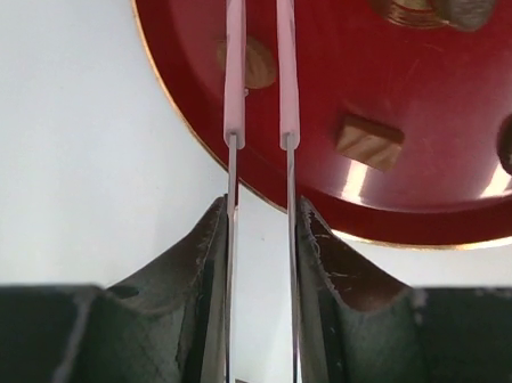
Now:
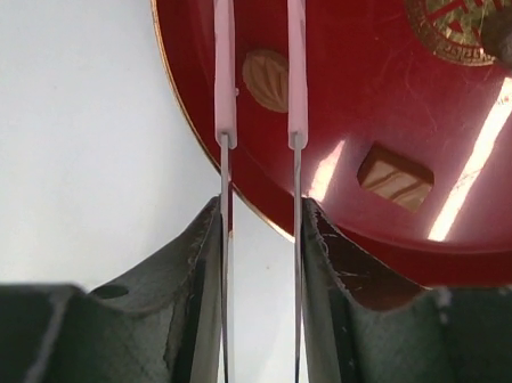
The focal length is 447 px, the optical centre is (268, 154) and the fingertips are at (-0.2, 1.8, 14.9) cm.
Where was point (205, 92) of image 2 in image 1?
[192, 83]
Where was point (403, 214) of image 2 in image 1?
[377, 176]
